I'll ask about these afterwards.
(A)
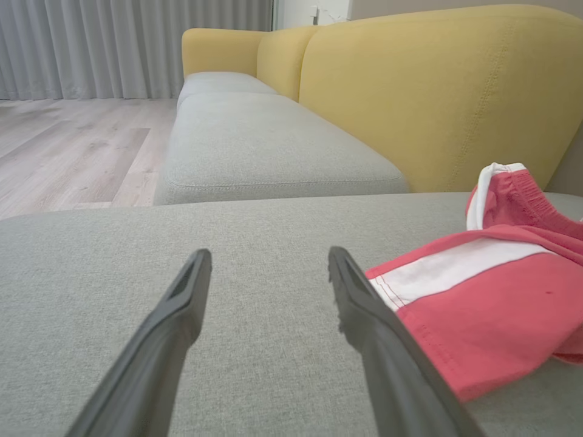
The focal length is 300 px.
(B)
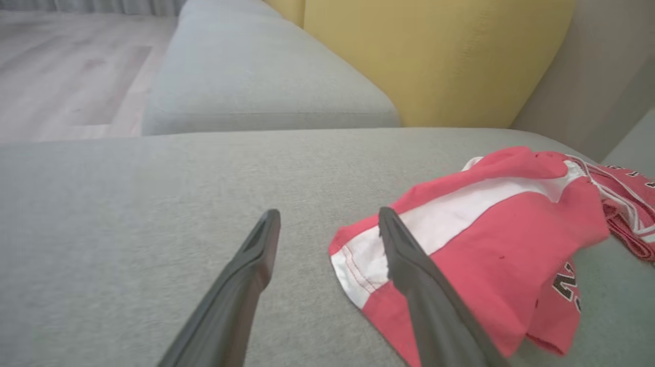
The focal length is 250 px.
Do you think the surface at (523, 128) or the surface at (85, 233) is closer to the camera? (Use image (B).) The surface at (85, 233)
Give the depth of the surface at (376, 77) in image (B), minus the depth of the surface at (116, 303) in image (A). 521 mm
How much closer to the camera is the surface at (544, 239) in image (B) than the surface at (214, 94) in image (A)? 1187 mm
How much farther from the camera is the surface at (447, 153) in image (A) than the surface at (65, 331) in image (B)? 530 mm
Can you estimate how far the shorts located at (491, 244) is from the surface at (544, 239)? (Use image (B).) Approx. 35 mm
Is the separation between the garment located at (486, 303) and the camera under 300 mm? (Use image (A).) Yes
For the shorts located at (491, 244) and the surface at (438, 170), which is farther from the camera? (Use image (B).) The surface at (438, 170)
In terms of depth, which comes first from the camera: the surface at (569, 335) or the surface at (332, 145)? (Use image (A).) The surface at (569, 335)
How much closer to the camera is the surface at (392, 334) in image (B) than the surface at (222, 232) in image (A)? 185 mm
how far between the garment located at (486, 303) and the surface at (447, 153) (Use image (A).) Approx. 541 mm
